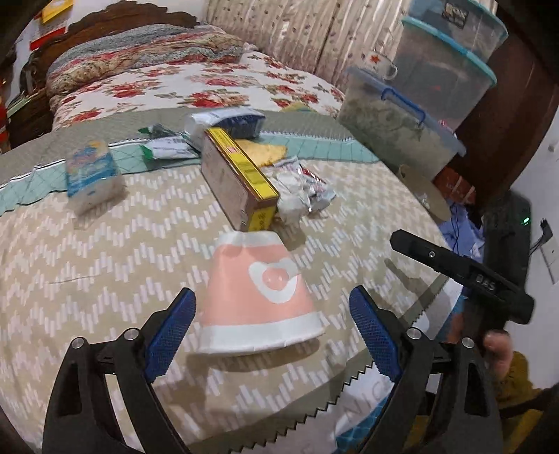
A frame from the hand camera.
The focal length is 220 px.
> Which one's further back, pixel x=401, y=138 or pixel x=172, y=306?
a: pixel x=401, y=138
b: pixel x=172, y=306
a: pixel x=401, y=138
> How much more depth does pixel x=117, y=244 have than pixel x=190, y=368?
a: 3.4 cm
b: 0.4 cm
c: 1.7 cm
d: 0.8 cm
a: 3.4 cm
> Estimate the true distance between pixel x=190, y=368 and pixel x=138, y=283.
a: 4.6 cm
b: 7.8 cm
b: 7.8 cm
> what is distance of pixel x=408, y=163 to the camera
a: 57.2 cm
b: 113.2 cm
a: 57.2 cm
